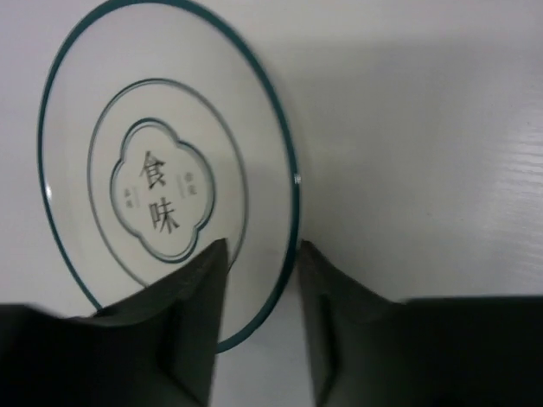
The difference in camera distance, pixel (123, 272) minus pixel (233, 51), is seven centimetres.
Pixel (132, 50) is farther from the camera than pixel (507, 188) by seven centimetres.
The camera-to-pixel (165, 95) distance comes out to eighteen centimetres.
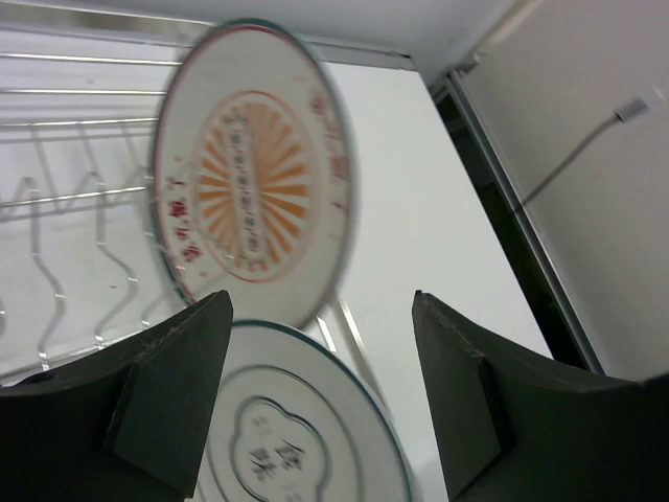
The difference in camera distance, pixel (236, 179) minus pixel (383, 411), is seven centimetres.
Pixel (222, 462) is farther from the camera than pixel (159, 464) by nineteen centimetres.
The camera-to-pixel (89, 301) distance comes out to twenty-nine centimetres.
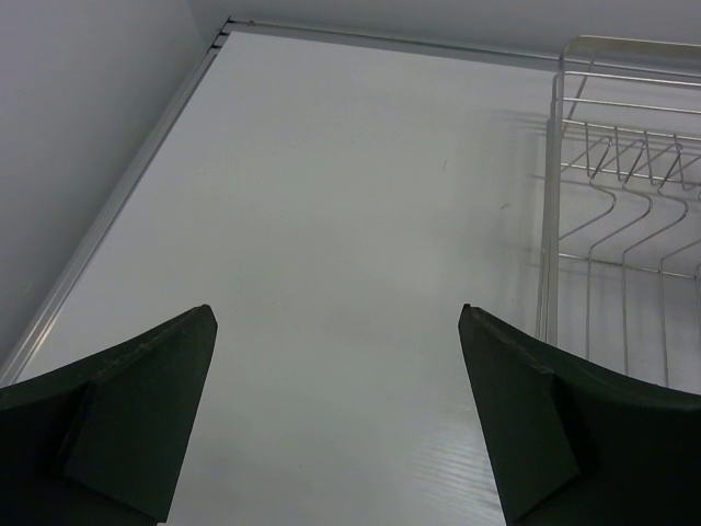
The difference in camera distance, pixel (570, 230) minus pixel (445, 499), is ten centimetres.
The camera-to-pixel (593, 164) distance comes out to forty-seven centimetres.
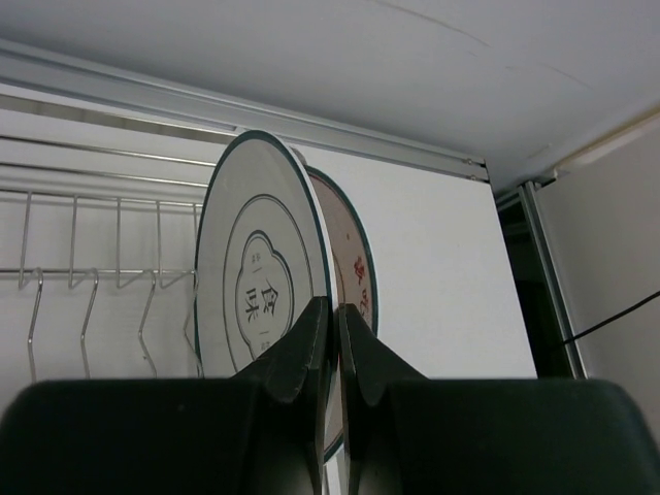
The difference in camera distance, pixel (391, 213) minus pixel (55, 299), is twenty centimetres.
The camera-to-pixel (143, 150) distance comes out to thirty-eight centimetres.
